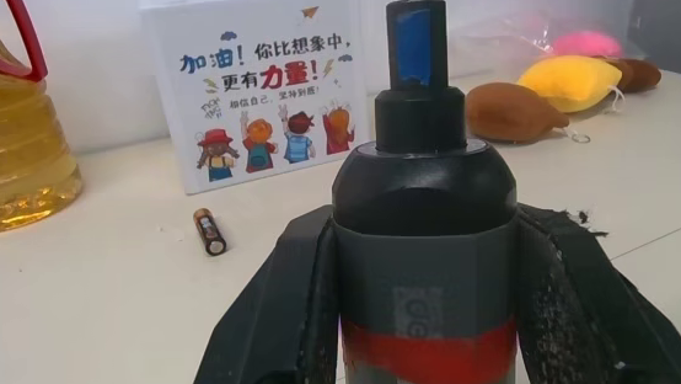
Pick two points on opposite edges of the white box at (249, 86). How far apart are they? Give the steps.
Actual size ≈ 16.3 cm
Edge pixels: (161, 96), (362, 75)
Size in the image = √((362 − 161)² + (96 − 75)²) = 202 px
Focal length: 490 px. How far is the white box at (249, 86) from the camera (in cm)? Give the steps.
Distance = focal length × actual size / size in the image = 490 × 16.3 / 202 = 39.5 cm
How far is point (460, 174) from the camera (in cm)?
8.0
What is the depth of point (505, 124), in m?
0.452
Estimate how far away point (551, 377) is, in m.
0.074
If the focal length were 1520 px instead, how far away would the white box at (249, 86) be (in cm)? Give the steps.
Distance = focal length × actual size / size in the image = 1520 × 16.3 / 202 = 122.7 cm
